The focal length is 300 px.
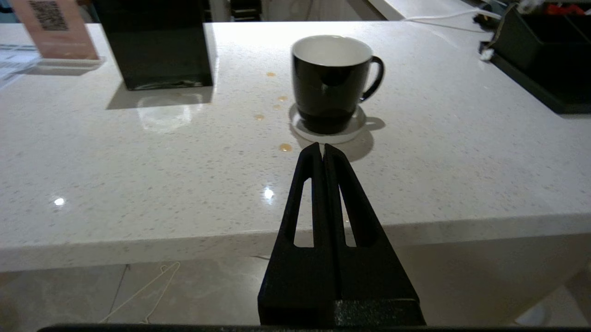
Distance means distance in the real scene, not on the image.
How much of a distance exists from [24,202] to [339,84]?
13.54 inches

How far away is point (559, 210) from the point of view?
302mm

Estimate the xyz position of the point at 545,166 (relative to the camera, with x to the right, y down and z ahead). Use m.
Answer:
(0.302, -0.005, 0.351)

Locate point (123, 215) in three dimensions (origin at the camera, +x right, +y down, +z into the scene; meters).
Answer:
(-0.164, 0.043, 0.291)

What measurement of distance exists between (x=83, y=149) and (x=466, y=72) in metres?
0.613

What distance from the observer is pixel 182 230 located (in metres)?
0.279

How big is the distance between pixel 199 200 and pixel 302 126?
0.537 feet

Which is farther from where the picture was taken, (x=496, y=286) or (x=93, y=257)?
(x=496, y=286)

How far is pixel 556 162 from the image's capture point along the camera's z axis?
35.7cm

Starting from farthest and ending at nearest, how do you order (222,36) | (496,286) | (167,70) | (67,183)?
1. (222,36)
2. (496,286)
3. (167,70)
4. (67,183)

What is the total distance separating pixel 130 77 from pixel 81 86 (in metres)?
0.096

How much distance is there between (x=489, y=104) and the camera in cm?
45.3

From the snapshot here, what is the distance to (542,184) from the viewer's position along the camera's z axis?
1.077 ft

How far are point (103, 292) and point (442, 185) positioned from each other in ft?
4.117

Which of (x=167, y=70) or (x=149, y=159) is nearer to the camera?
(x=149, y=159)

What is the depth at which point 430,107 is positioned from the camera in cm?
44.4

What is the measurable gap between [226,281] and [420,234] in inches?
41.09

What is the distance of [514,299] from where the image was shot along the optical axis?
0.498m

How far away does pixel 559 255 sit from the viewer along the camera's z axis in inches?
16.26

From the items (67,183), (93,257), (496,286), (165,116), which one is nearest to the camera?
(93,257)

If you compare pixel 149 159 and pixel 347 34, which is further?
pixel 347 34

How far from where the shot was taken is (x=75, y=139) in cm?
37.8

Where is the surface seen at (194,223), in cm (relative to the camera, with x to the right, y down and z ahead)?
(-9.3, 5.0, 28.4)
